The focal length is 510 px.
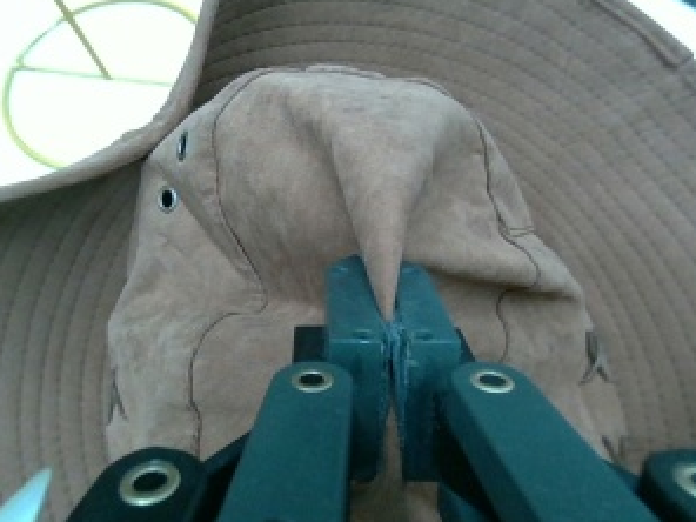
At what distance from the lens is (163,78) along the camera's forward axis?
0.373 metres

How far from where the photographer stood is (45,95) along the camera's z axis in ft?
1.231

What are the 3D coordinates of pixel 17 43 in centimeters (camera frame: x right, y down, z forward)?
(-26.6, -17.5, 39.8)

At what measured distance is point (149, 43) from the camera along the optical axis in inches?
15.26

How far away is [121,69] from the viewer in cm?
37.9

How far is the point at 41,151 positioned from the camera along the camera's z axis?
1.162 ft

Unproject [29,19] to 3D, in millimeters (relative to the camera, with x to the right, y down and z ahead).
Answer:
(-263, -199, 409)

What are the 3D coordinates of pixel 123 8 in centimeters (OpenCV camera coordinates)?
(-18.1, -20.4, 40.3)

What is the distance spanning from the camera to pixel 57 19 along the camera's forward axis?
40.6 cm

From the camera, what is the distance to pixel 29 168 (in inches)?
13.80

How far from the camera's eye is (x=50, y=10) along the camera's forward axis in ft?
1.347

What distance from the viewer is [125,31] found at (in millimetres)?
394
